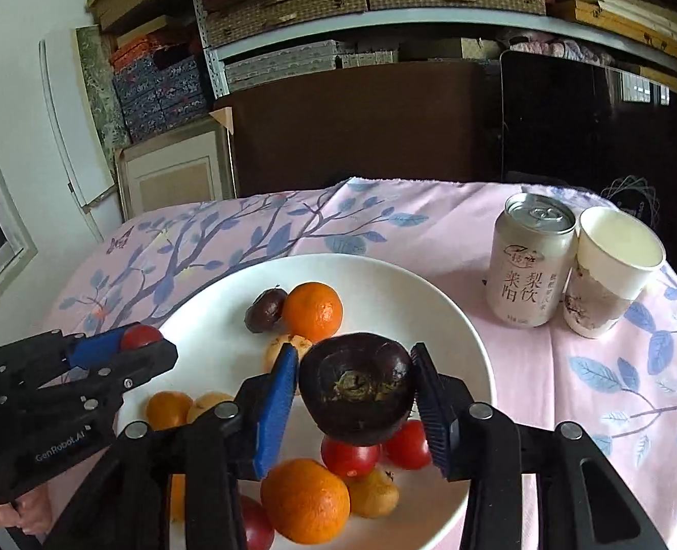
In camera coordinates, the point at 391,7 has a depth of 64.9 centimetres.
Of the point at 545,452 and the point at 570,102, the one farther from the camera is the point at 570,102.
The distance from the point at 141,160 to the point at 545,452 is 143.9 centimetres.
In this image, the depth of the point at 342,36 is roughly 82.1 centimetres.
Between the point at 491,235 and the point at 141,160, the nearer to the camera turns out to be the point at 491,235.
The distance separating the point at 342,36 and the point at 116,126 is roughly 109.8 centimetres.
Measured from the camera, the point at 116,126 is 108.7 centimetres away.
